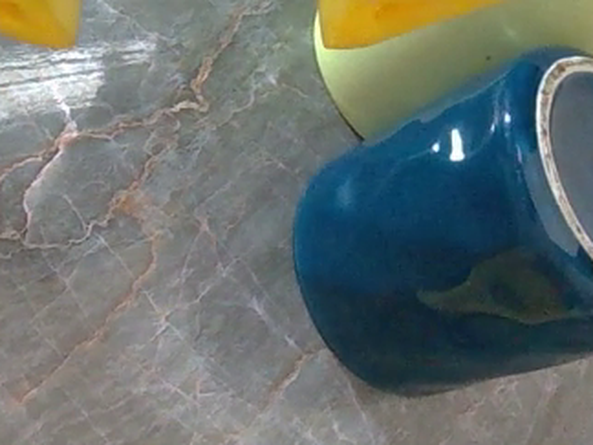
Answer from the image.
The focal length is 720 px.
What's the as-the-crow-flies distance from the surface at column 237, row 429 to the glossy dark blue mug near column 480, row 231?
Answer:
Around 8.6 centimeters
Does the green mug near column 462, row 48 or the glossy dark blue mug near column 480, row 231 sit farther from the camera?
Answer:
The green mug
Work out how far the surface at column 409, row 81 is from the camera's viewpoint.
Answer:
Around 25.4 centimeters
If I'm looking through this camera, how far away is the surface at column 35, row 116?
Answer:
Around 19.8 centimeters
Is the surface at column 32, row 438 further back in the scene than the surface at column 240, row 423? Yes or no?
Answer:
No
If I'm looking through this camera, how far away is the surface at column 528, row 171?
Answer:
Around 17.9 centimeters
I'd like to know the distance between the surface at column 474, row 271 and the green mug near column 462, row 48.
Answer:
Around 8.3 centimeters
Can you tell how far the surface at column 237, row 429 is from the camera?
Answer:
Around 20.2 centimeters
